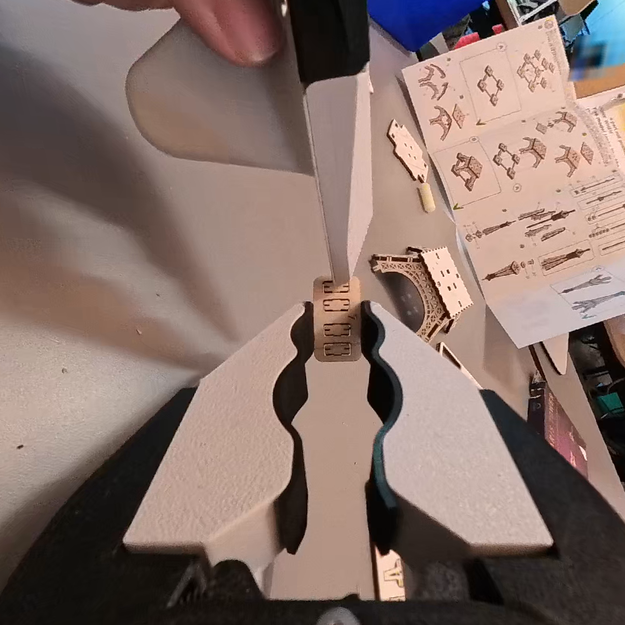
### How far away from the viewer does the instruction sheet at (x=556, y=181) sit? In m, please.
0.409 m or so.

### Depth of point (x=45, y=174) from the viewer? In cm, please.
Its depth is about 15.0 cm.

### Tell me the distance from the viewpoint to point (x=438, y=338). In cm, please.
Approximately 30.6 cm.

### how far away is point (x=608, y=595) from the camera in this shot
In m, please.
0.052 m.

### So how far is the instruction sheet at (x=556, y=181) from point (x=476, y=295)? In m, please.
My estimate is 0.142 m.

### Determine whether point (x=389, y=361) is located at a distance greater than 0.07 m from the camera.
yes

